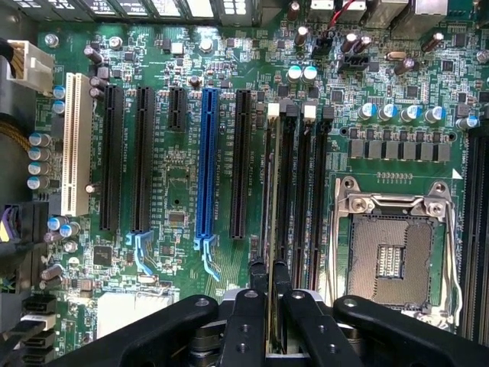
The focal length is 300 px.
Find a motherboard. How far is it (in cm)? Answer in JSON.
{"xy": [301, 141], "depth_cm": 18.5}
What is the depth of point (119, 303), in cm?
18.7
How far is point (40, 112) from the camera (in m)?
0.194
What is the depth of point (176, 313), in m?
0.094
